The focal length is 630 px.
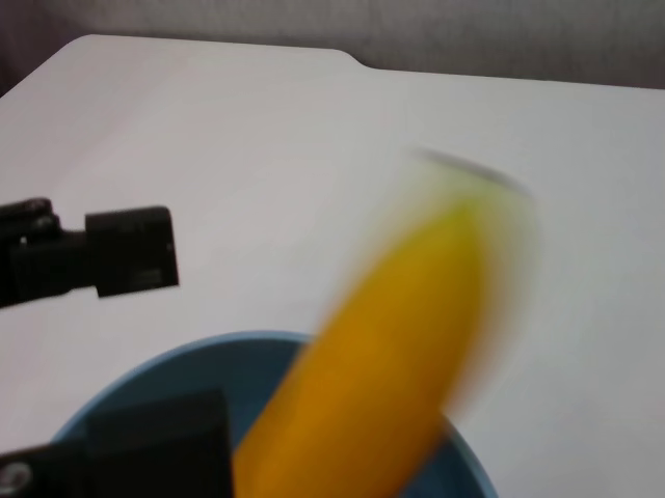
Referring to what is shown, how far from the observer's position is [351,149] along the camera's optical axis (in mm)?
437

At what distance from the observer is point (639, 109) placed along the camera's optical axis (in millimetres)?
402

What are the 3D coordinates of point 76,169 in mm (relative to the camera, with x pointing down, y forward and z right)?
(-58, 454, -188)

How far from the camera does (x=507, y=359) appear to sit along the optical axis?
0.311 meters

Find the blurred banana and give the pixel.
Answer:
(405, 354)

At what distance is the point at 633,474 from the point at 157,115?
1.320 feet

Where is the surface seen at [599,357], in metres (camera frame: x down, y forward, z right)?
(0.051, 0.305, 0.124)

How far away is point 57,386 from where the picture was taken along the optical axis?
327 millimetres

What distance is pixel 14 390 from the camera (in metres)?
0.328

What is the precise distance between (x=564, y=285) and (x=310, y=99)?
24.9 centimetres

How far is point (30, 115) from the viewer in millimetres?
516

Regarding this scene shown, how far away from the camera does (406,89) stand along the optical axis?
47.1cm

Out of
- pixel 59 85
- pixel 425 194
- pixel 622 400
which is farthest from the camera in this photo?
pixel 59 85

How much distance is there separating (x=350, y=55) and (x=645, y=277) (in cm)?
31.2

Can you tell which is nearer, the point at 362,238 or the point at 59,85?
the point at 362,238

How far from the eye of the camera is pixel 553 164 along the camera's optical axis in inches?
15.37

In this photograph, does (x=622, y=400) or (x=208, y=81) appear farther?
(x=208, y=81)

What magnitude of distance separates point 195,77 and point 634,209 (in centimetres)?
35.5

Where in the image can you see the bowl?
[157,385]
